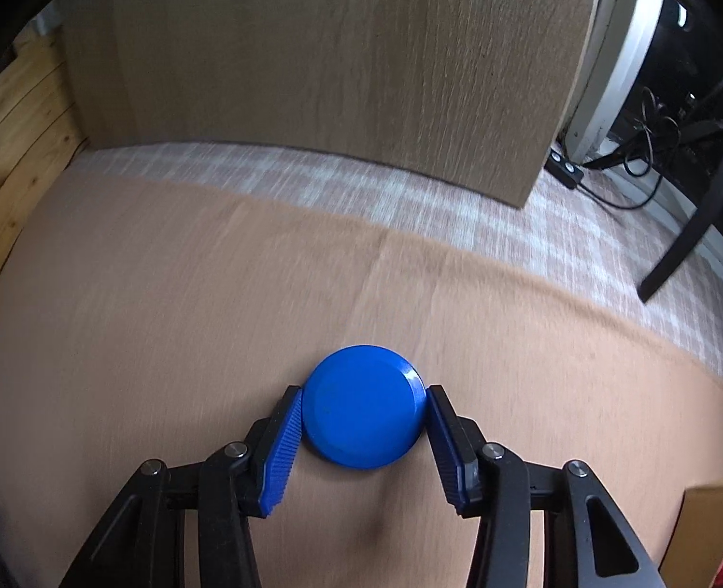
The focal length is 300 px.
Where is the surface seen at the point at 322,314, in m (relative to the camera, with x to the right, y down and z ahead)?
(-0.019, 0.010, 0.146)

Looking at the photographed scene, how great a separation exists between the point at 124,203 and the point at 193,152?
81mm

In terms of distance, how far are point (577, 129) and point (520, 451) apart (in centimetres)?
25.7

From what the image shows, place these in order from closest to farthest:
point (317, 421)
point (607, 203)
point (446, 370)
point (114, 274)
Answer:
point (317, 421)
point (446, 370)
point (114, 274)
point (607, 203)

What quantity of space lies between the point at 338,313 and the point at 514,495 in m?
0.112

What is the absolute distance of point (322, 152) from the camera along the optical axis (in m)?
0.208

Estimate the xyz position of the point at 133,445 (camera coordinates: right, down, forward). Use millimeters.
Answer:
(-129, 82, 114)

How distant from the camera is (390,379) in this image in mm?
109

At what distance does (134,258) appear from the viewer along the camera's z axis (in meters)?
0.170

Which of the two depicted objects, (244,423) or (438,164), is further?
(438,164)

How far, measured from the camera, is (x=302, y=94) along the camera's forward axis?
0.170 metres

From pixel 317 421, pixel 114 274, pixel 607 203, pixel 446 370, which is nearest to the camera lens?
pixel 317 421

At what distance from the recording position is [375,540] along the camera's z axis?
0.318 ft

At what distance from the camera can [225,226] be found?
0.176m

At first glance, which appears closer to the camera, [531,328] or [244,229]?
[531,328]

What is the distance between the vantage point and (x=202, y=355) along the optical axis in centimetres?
13.8

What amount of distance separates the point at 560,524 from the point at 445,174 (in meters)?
0.196

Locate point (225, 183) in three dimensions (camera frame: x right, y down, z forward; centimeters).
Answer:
(-10.1, -8.4, 19.8)

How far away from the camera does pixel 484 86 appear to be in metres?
0.129

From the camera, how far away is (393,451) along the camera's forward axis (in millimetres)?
100

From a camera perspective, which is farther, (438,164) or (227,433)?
(438,164)

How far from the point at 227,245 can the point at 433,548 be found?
19.7cm

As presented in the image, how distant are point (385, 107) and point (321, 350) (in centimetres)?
15.1
